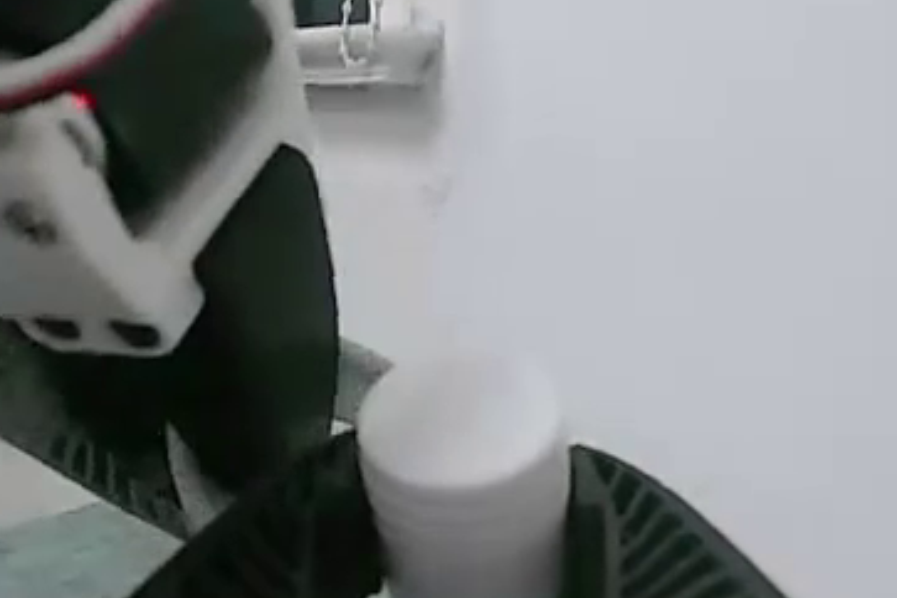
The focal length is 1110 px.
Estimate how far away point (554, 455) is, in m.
0.113
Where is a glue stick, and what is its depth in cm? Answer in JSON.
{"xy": [458, 433], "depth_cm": 11.4}
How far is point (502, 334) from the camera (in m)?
0.594
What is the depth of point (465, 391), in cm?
11.9
